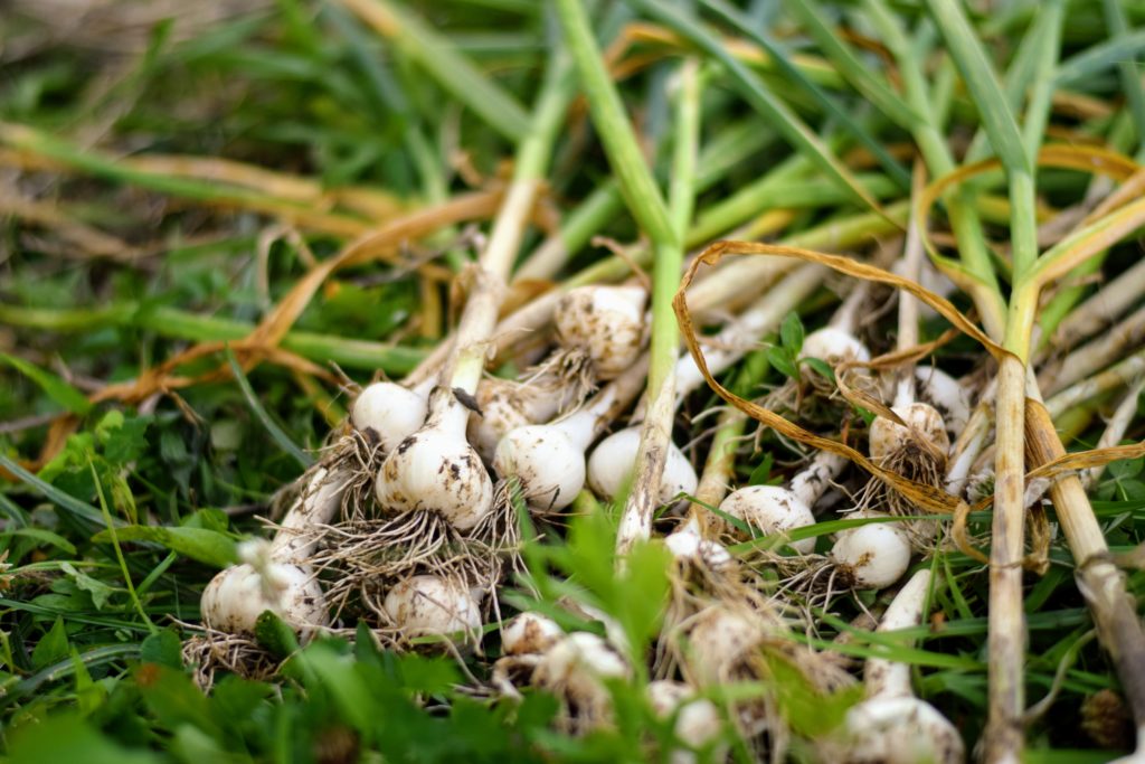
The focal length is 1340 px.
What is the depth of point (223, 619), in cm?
40.6
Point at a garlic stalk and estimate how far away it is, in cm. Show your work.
Position in the image: (444, 427)
Edge pixels: (420, 510), (561, 56)
Span in pixels = sqrt((561 - 420)^2 + (510 - 56)^2) = 475 px
Real span: about 15.9 cm
Distance = focal length * real span / span in pixels = 1340 * 15.9 / 475 = 44.9 cm
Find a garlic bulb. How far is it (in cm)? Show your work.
Position in the image: (278, 568)
Edge pixels: (230, 632), (346, 474)
Span in pixels = sqrt((346 - 230)^2 + (632 - 474)^2) = 196 px
Real span: about 6.0 cm
Distance = focal length * real span / span in pixels = 1340 * 6.0 / 196 = 41.0 cm
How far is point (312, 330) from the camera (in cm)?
53.7
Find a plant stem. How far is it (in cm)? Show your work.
Position in the image: (664, 320)
Edge pixels: (623, 554), (696, 62)
Span in pixels = sqrt((696 - 623)^2 + (554 - 62)^2) = 497 px
Real span: about 17.2 cm
Distance = focal length * real span / span in pixels = 1340 * 17.2 / 497 = 46.4 cm
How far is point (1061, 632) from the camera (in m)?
0.396
